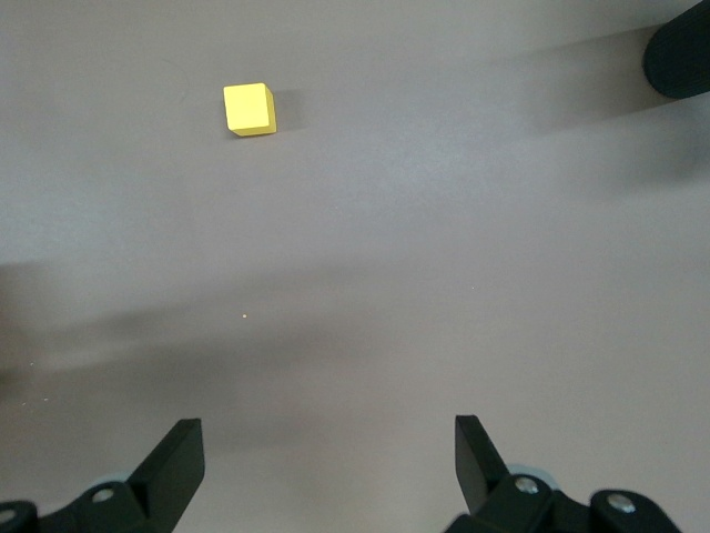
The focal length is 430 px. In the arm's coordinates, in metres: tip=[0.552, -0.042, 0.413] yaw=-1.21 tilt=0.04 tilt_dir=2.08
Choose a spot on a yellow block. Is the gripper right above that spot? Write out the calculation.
Yellow block: at (247, 102)
Where the gripper would land: (357, 274)
Offset right in the picture ≈ -0.124 m
Offset up in the picture ≈ 0.213 m
Picture right, in the arm's axes = (cos(yaw), sin(yaw)) = (cos(-1.21), sin(-1.21)) = (0.353, -0.936)
Picture up, in the arm's axes = (-sin(yaw), cos(yaw)) = (0.936, 0.353)
Move = offset right × picture right + offset up × picture up = -0.124 × (0.353, -0.936) + 0.213 × (0.936, 0.353) = (0.156, 0.191) m
New position = tip + move = (0.552, -0.042) + (0.156, 0.191) = (0.708, 0.149) m
Length of the move = √(0.156² + 0.191²) = 0.247 m
Lined up (within 0.02 m)? 0.247 ≥ 0.02, so no
